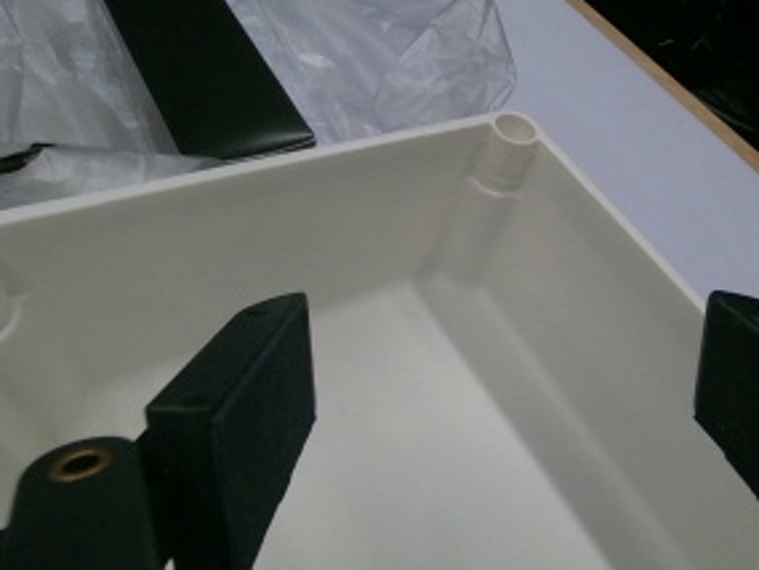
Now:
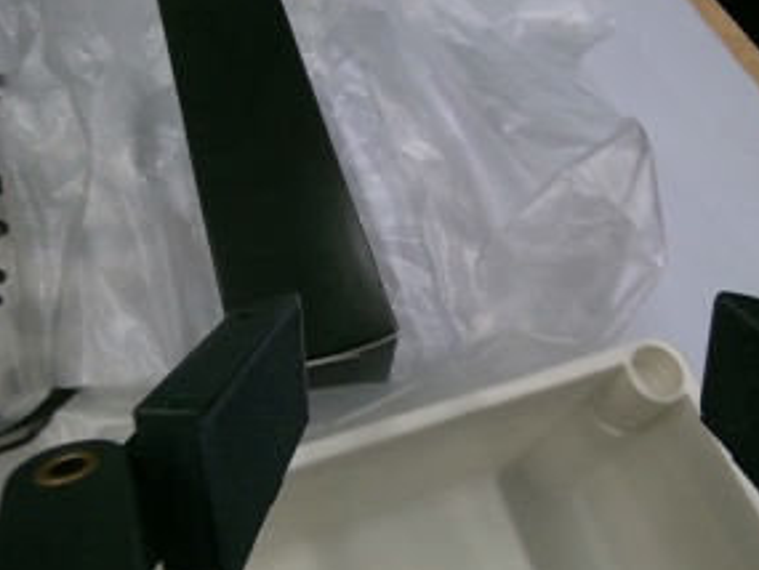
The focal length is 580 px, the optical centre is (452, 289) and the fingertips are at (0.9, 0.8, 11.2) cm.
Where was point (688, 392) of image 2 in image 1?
[542, 141]
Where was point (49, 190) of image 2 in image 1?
out of view
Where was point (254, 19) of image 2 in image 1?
out of view
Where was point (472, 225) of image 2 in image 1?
[365, 107]
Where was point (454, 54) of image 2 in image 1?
out of view
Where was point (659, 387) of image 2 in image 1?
[519, 136]
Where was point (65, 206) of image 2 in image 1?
[4, 78]
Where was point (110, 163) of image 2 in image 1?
[38, 59]
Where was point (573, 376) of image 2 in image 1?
[450, 129]
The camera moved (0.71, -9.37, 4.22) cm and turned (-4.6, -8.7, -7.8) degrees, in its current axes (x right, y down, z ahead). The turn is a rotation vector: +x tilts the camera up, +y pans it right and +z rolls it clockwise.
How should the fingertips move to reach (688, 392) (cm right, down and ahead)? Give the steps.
Match in image 1: (542, 141)
Lens distortion: small
With the camera's turn undone = (542, 141) rotated by (4.6, 8.7, 7.8) degrees = (662, 104)
Shift in y = 104 − 392 = -288 px
Pixels from centre = 104 − 289 = -185 px
Depth = (focal length × move down − pixels from centre × move ahead) / shift = (580 × (-9.37) − (-185) × 4.22) / (-288) = (-5434.6 − (-780.7)) / (-288) = -4653.9 / (-288) = 16.2 cm
Right of the camera = (x − centre x) × depth / focal length = (688 − 452) × 16.2 / 580 = 6.6 cm
Down from the camera = (y − centre y) × depth / focal length = (392 − 289) × 16.2 / 580 = 2.9 cm
Offset = (right, down, depth) − fingertips = (6.6, 2.9, 16.2) − (0.9, 0.8, 11.2) = (5.7, 2.1, 5.0) cm
Between the fingers? no
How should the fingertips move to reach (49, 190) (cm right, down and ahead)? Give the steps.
Match in image 1: out of view, so can't triangulate
Estimated depth ≈ 20.0 cm
Right of the camera ≈ -14.1 cm
Down from the camera ≈ -3.5 cm
Offset = (right, down, depth) − fingertips = (-14.1, -3.5, 20.0) − (0.9, 0.8, 11.2) = (-15.0, -4.3, 8.8) cm
Between the fingers? no
